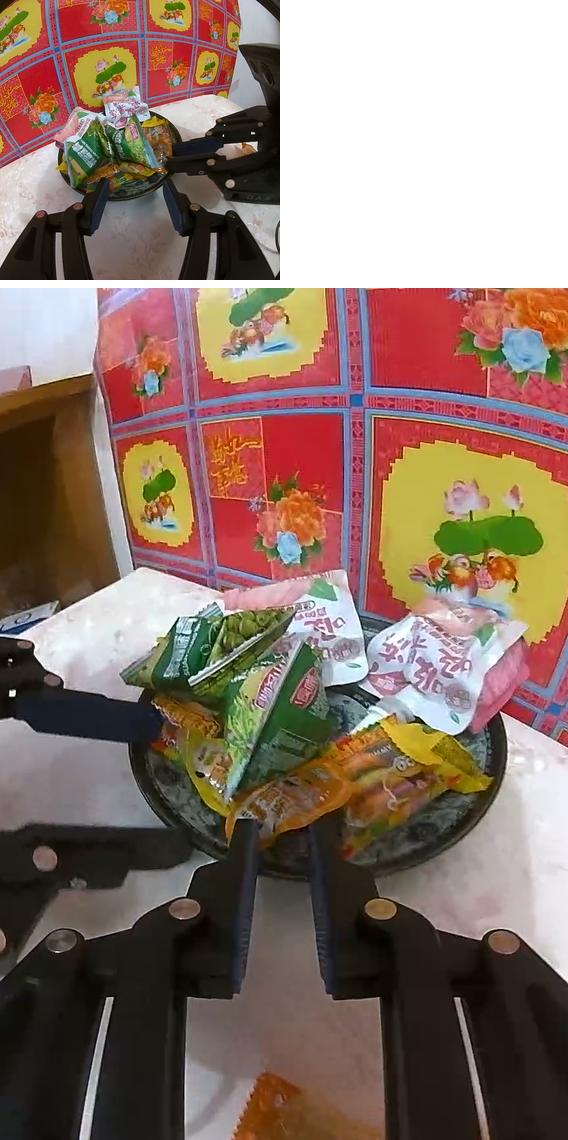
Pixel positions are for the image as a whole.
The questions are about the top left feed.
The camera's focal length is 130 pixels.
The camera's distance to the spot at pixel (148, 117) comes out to 8 inches.
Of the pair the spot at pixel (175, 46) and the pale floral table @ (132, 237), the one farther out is the spot at pixel (175, 46).
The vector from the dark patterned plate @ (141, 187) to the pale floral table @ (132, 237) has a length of 2 inches.
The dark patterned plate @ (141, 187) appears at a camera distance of 5 inches.
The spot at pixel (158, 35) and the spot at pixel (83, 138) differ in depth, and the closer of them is the spot at pixel (83, 138).
